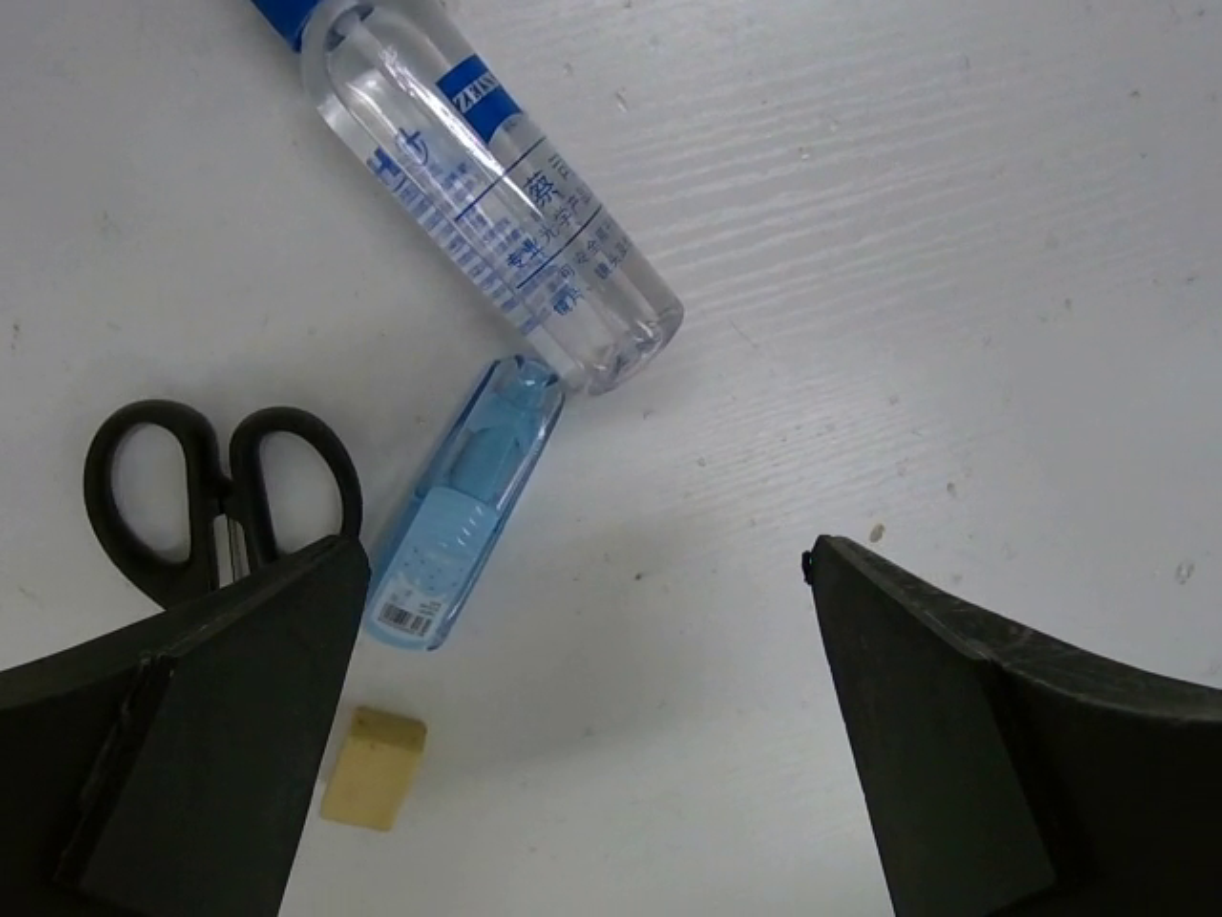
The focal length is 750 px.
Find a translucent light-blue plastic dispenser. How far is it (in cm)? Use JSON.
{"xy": [461, 518], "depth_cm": 18.5}
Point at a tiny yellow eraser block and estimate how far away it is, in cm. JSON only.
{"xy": [373, 770], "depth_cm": 21.4}
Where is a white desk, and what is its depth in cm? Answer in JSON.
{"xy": [917, 287], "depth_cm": 19.0}
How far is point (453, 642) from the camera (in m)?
0.214
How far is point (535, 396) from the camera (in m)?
0.180
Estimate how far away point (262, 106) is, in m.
0.158
